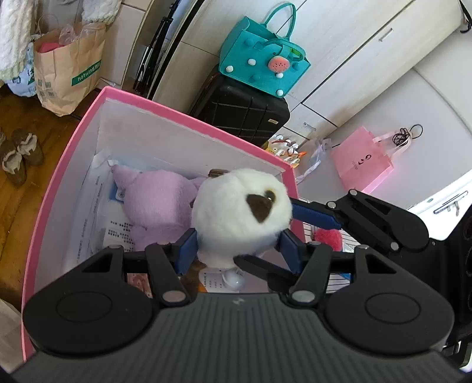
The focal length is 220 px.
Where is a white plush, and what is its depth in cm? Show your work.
Position in the image: (240, 212)
Edges: (196, 231), (289, 199)
Span in the image = sqrt((289 - 196)**2 + (231 - 199)**2) = 98 px
Actual span ~ 6.8 cm
Distance from the camera = focal length * actual span / span in the image = 220 * 6.8 / 98 = 15.3 cm
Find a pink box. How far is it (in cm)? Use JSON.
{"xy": [191, 120], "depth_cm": 18.2}
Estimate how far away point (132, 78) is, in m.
1.054
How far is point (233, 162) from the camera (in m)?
0.225
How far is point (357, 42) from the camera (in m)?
0.733
